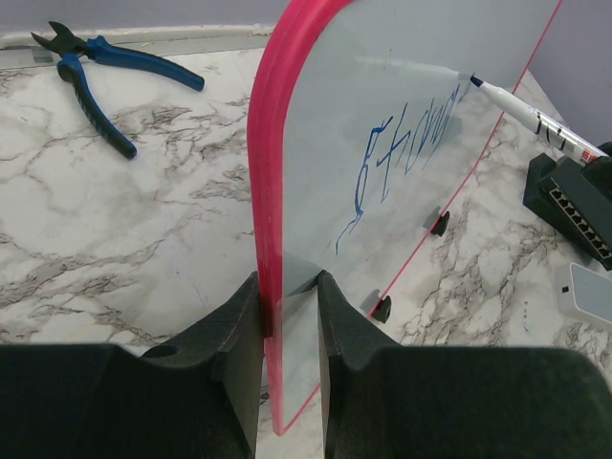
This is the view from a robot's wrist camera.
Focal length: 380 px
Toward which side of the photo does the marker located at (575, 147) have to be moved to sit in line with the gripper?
Left
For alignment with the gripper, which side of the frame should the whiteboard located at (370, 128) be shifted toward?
Left
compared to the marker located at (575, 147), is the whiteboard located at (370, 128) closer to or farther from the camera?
Closer
